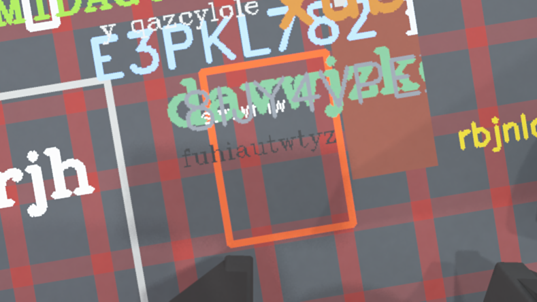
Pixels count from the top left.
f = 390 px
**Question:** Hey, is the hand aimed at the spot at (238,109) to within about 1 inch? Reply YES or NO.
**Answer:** NO.

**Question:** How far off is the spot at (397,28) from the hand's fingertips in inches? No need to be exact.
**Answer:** 3 inches.

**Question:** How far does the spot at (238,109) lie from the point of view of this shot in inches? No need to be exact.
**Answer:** 5 inches.

